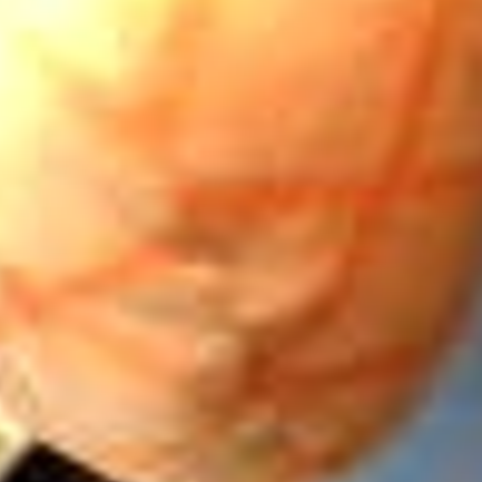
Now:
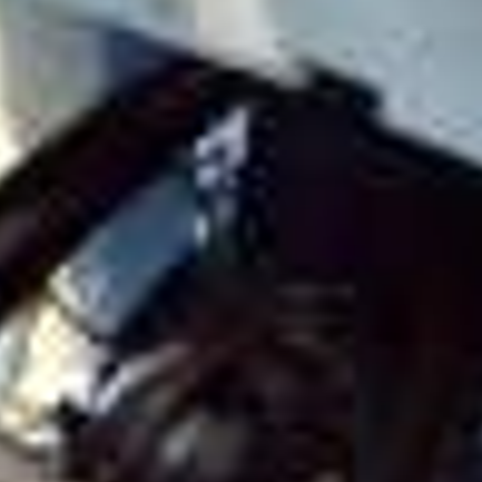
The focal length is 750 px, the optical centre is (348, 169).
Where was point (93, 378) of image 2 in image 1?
out of view
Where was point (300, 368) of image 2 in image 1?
out of view
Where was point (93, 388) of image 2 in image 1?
out of view
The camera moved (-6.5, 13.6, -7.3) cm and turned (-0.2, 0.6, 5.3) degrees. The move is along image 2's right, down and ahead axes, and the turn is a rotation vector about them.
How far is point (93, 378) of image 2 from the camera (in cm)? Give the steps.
Same point in image 1: out of view, so can't triangulate
Estimated depth ≈ 56.1 cm
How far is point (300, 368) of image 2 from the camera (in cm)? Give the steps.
Same point in image 1: out of view, so can't triangulate
Estimated depth ≈ 50.4 cm
